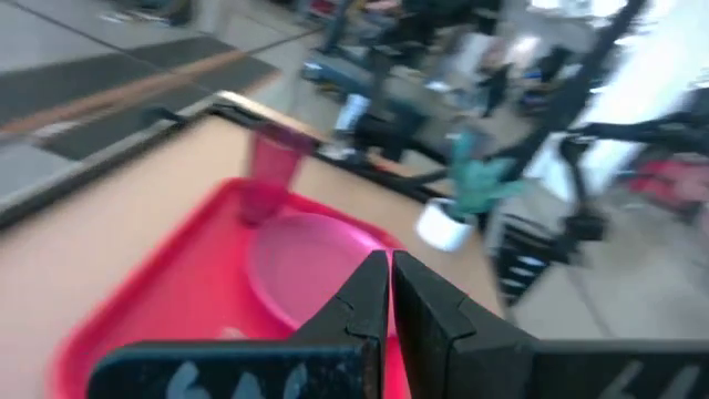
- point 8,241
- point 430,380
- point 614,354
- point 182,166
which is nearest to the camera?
point 614,354

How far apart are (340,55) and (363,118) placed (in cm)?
51.3

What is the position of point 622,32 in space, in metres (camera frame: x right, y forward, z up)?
(0.509, 0.684, 0.328)

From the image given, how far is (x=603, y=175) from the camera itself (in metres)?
3.720

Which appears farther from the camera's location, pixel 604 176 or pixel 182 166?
pixel 604 176

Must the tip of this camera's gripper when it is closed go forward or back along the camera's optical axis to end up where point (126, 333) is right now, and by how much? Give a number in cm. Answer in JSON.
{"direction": "forward", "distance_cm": 28.4}

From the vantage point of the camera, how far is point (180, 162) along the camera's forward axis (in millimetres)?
677

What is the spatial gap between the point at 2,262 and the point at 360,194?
1.990 feet

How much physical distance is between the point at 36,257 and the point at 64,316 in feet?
0.316

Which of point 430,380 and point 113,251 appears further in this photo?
point 113,251

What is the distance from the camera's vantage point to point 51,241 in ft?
1.470

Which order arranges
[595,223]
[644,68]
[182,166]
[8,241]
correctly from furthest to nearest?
1. [644,68]
2. [595,223]
3. [182,166]
4. [8,241]

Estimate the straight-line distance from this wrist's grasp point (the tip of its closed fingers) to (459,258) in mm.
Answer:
709

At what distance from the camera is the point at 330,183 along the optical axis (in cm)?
83.2

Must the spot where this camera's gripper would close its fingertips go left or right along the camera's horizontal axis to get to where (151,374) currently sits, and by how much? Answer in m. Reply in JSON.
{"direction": "left", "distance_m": 0.031}

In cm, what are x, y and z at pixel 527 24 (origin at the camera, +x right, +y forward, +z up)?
(192.3, 402.4, 201.3)

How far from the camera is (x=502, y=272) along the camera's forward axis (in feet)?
3.318

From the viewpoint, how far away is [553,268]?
39.02 inches

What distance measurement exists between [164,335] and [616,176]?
14.437ft

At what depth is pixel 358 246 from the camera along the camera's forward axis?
0.655 metres

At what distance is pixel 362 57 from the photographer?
1285mm

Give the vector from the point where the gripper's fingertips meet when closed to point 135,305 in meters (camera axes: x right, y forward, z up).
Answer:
(-0.274, 0.313, -0.103)

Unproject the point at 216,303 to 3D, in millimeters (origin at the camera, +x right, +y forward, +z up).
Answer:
(-184, 465, -131)

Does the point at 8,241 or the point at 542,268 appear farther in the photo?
the point at 542,268

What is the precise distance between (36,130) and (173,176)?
211.5 cm

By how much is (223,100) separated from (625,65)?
3922 mm

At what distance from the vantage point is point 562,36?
387.9 centimetres
